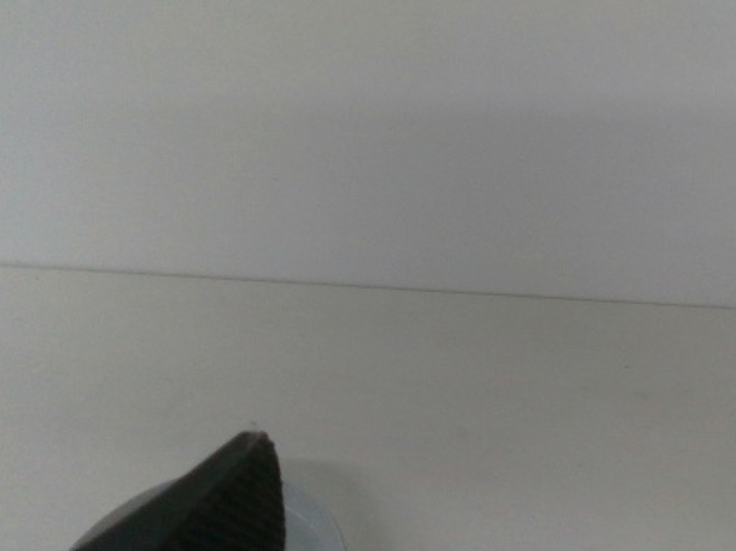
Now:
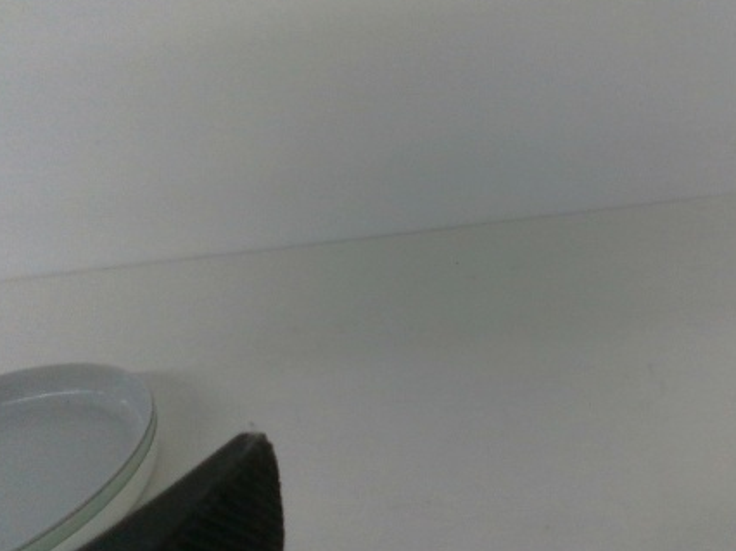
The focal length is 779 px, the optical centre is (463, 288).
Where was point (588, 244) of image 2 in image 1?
out of view
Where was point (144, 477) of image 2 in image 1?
out of view
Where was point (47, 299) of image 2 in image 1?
[220, 319]
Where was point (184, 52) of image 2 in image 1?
[372, 117]
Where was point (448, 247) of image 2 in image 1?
[616, 335]
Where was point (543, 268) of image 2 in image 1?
[717, 398]
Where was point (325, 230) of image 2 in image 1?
[490, 284]
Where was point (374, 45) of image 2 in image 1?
[576, 136]
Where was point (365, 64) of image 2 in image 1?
[562, 152]
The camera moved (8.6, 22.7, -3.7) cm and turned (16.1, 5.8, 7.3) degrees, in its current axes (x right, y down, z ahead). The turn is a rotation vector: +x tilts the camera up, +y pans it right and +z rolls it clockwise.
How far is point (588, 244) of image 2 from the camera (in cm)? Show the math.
In image 1: out of view, so can't triangulate
Estimated depth ≈ 59.5 cm
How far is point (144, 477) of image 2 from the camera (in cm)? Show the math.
In image 1: out of view, so can't triangulate
Estimated depth ≈ 40.4 cm
